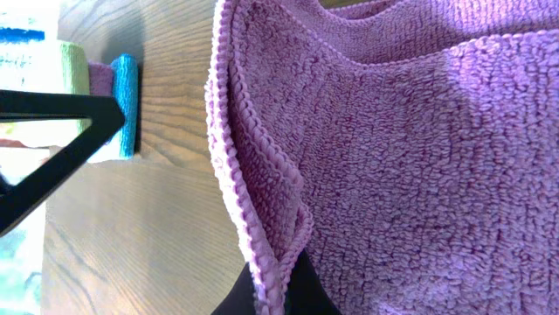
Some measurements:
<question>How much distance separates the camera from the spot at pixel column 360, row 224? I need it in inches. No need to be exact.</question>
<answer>Approx. 5 in.</answer>
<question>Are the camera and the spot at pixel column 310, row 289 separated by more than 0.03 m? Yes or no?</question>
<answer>Yes.</answer>
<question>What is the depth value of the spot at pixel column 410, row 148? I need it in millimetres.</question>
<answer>Approx. 124 mm.</answer>
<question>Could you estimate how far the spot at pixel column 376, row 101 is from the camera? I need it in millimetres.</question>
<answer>Approx. 134 mm.</answer>
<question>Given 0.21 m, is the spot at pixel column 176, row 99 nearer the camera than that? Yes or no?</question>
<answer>No.</answer>
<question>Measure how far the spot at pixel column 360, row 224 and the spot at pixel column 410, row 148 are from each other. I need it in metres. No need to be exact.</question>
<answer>Approx. 0.04 m.</answer>
